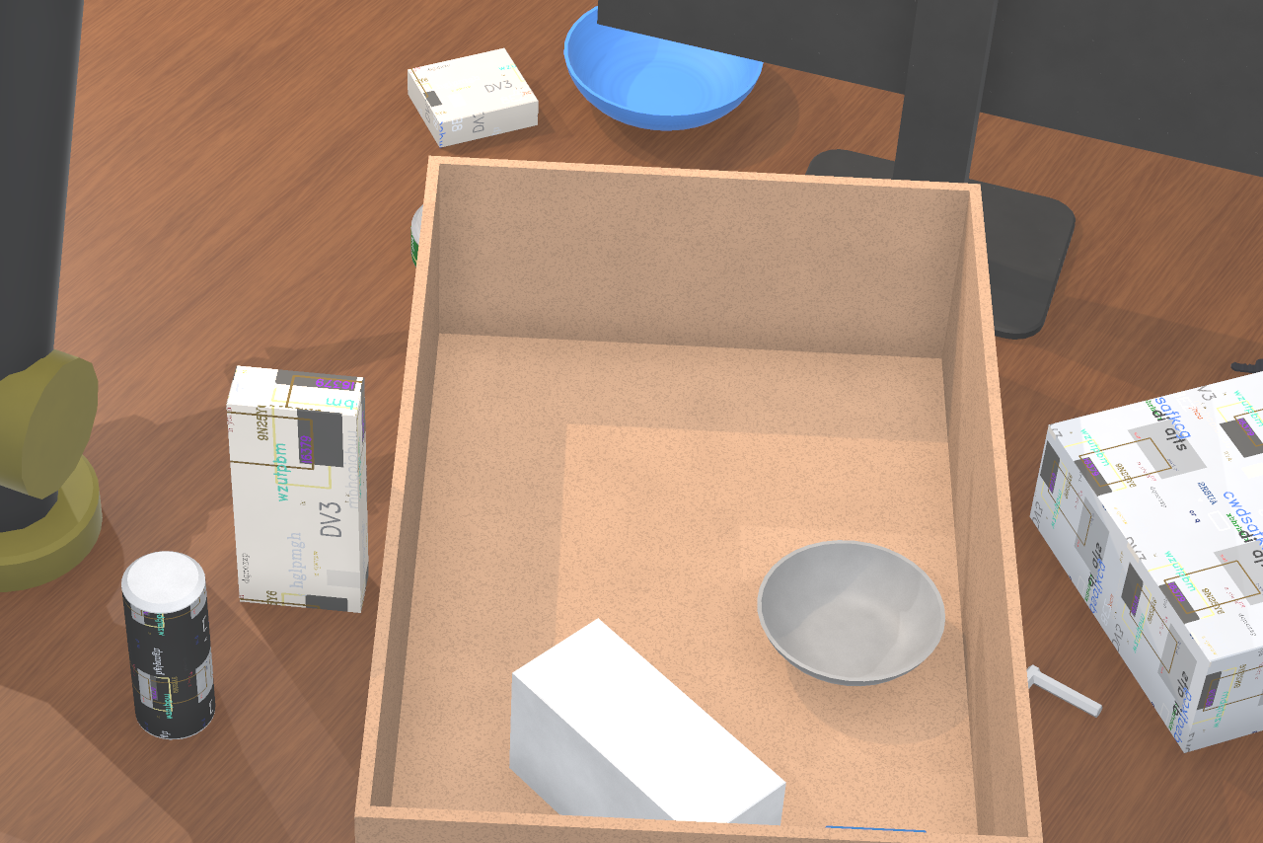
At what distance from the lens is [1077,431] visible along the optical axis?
207.0 cm

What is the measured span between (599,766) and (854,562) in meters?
0.305

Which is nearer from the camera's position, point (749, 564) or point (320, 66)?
point (749, 564)

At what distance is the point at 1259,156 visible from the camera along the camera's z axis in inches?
86.13

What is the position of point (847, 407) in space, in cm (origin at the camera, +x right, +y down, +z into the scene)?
(16.1, -1.1, 221.0)

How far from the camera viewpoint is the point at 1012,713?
1.804 m

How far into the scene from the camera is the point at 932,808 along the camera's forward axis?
1943mm

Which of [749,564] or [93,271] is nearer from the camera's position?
[749,564]

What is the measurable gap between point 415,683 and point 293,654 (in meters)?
0.088

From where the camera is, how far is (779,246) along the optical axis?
7.142 feet

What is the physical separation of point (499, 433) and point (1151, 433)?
472 mm

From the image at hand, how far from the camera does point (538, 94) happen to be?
8.084 feet

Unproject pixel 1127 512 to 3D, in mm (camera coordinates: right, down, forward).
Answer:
(338, 62, 2016)

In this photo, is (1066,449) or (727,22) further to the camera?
(727,22)

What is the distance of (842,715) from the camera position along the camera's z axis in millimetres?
1996

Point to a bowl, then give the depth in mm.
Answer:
(654, 77), 2481 mm

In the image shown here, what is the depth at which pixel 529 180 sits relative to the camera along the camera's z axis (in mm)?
2138

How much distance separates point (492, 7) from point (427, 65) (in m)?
0.132

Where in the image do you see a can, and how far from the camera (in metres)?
(169, 644), 1.886 metres
